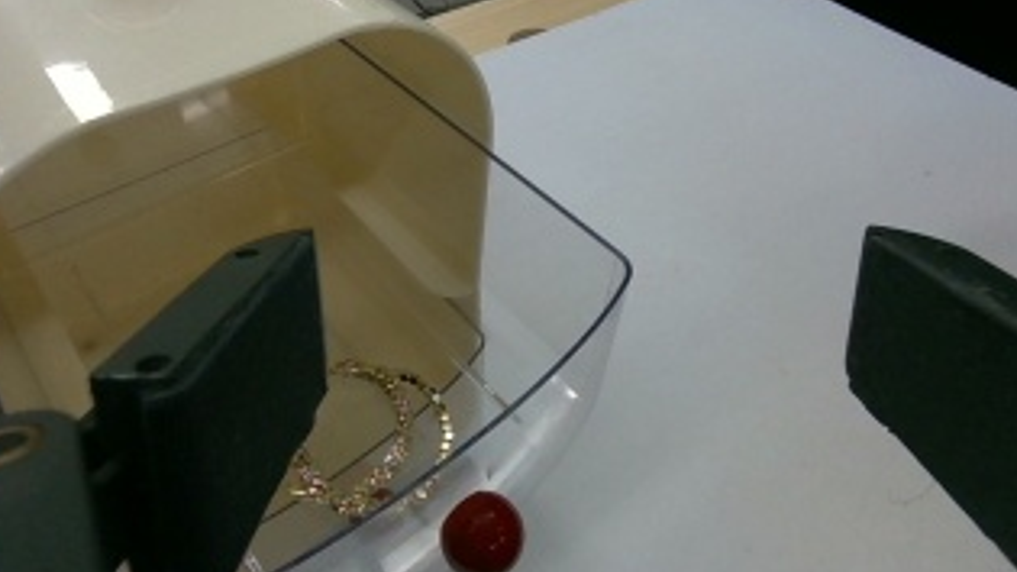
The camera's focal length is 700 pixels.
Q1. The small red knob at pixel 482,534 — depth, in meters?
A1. 0.138

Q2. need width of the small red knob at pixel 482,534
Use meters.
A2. 0.016

